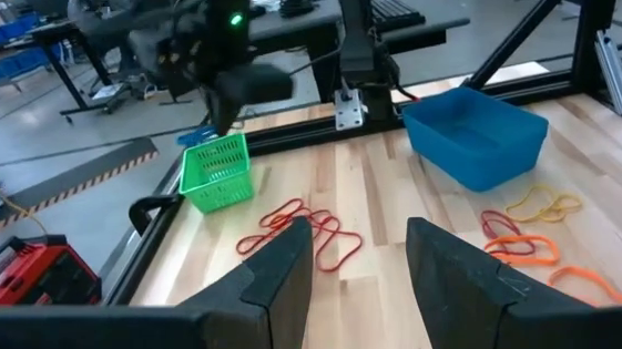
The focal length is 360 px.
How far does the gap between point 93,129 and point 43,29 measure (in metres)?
1.046

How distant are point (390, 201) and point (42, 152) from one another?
403.7cm

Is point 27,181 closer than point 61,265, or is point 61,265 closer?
point 61,265

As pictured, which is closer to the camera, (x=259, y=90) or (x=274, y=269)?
(x=274, y=269)

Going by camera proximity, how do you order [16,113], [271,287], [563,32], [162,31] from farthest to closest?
[16,113], [563,32], [162,31], [271,287]

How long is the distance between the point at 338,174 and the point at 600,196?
0.348 m

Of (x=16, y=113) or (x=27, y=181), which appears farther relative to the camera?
(x=16, y=113)

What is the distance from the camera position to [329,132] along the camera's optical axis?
670mm

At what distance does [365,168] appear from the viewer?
22.74 inches

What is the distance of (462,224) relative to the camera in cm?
43.1

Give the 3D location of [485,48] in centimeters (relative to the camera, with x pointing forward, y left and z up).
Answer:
(292.0, -146.3, 106.2)

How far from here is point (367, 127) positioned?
661 millimetres

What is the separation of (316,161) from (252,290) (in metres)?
0.570

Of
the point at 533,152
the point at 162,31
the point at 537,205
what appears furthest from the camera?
the point at 533,152

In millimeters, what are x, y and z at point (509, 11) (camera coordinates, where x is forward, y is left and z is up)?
(3527, -2029, 1667)

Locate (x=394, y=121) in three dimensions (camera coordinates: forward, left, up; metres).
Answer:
(0.655, -0.154, 0.098)

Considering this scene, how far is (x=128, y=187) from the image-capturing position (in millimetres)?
2535

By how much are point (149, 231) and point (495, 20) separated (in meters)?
3.862

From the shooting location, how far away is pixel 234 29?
351 mm

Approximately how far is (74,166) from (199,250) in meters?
3.145

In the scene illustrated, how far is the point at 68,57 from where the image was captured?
4.612 m

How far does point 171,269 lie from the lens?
0.497 metres

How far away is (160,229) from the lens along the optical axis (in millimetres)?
559
